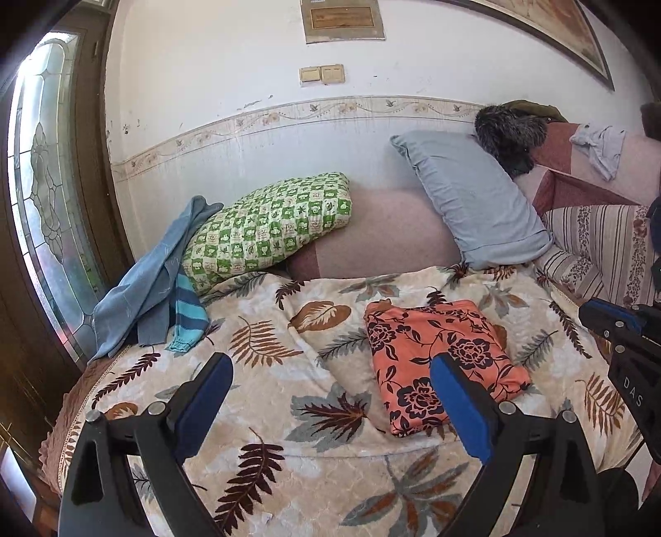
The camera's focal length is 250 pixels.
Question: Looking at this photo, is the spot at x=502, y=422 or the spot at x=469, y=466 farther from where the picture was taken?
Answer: spot at x=469, y=466

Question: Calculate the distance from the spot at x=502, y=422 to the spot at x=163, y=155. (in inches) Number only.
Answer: 51.2

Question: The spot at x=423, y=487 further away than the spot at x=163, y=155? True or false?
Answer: false

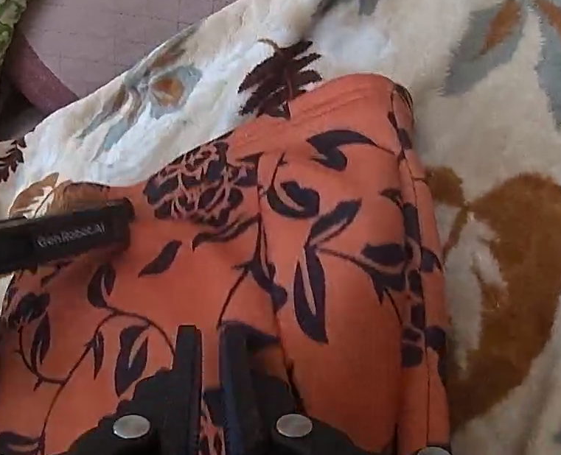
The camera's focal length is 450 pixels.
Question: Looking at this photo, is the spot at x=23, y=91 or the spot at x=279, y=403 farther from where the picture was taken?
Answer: spot at x=23, y=91

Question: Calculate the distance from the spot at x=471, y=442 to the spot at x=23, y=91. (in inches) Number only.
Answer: 24.3

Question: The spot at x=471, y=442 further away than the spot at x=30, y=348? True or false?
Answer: false

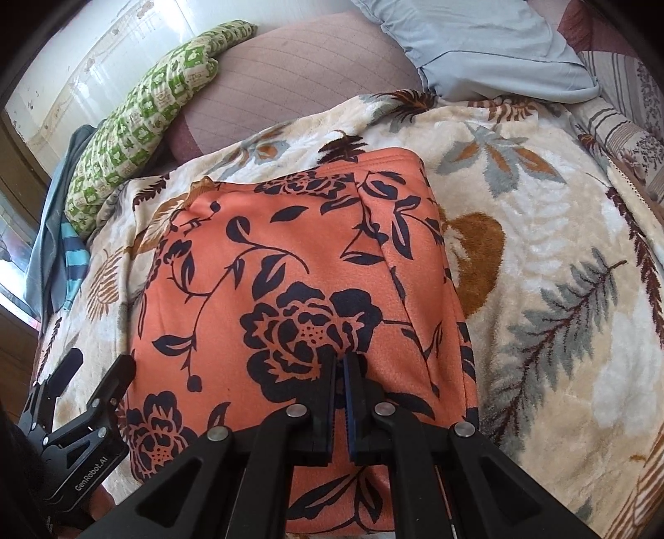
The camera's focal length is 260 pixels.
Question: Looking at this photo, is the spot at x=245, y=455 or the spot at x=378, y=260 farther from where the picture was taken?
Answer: spot at x=378, y=260

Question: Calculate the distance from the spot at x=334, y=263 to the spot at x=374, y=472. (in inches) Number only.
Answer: 4.0

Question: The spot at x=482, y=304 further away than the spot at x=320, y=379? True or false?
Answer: true

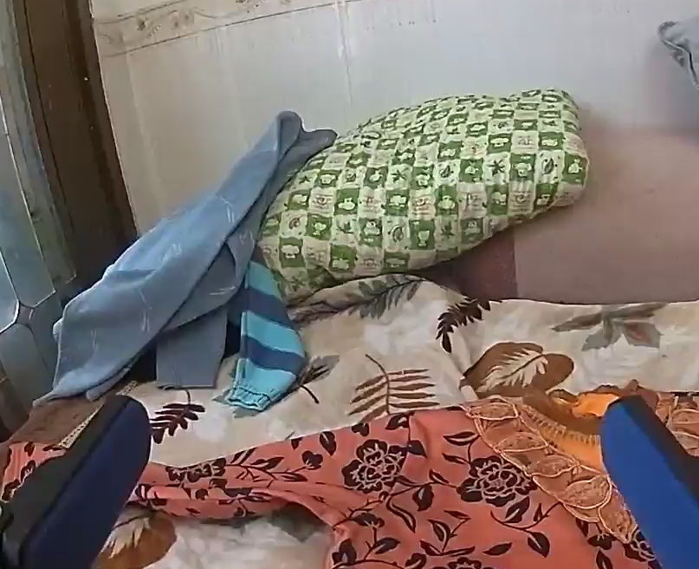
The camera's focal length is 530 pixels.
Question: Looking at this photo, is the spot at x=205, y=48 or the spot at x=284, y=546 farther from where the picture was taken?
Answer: spot at x=205, y=48

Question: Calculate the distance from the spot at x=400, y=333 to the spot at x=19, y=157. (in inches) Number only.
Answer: 34.7

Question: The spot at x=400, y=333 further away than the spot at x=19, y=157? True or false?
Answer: false

